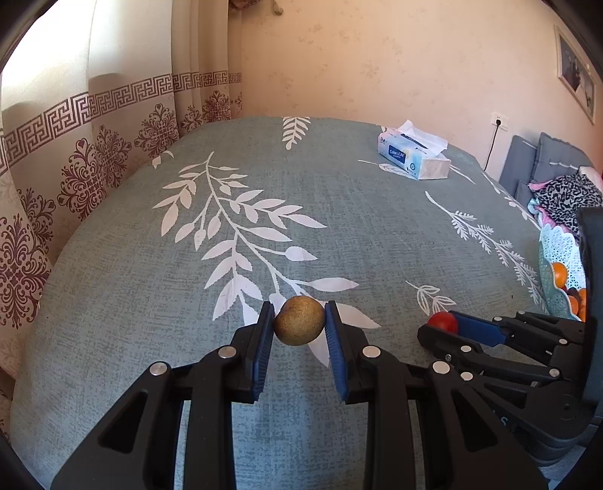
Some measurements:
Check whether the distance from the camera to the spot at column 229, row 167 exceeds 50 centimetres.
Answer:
no
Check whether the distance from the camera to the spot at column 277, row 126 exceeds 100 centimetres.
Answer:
no
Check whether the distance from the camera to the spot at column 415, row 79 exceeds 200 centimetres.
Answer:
no
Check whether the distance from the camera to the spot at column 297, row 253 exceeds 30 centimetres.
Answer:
no
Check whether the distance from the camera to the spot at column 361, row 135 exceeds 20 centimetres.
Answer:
yes
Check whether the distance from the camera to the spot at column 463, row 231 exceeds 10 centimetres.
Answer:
yes
